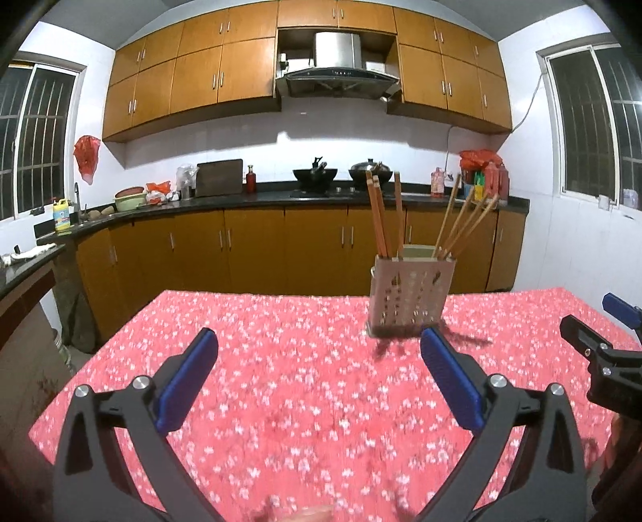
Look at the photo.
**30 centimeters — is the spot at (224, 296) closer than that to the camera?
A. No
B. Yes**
A

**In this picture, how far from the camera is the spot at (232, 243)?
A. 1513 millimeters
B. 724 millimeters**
A

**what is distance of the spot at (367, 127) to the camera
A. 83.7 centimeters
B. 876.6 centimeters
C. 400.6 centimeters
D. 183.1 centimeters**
D

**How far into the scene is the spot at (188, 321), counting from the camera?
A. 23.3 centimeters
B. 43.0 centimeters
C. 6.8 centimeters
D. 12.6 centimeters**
B

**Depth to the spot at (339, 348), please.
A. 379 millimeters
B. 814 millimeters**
A

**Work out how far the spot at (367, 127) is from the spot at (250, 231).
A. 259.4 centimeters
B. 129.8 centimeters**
B

